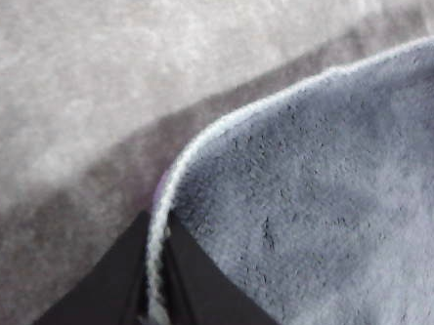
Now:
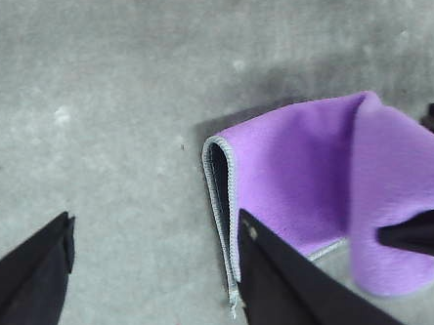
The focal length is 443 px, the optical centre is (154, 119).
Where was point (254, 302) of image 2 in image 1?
on the gripper
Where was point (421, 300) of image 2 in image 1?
out of view
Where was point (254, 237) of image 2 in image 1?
on the gripper
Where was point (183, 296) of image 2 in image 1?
out of view
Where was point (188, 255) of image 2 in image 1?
out of view
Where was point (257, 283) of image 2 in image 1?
on the gripper
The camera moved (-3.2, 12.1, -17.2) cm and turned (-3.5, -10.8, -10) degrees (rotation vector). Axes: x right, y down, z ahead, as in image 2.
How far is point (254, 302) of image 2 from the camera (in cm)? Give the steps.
In image 1: it moves with the camera, so can't triangulate
Estimated depth ≈ 10.5 cm
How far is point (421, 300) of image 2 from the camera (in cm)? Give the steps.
In image 1: out of view, so can't triangulate
Estimated depth ≈ 39.2 cm
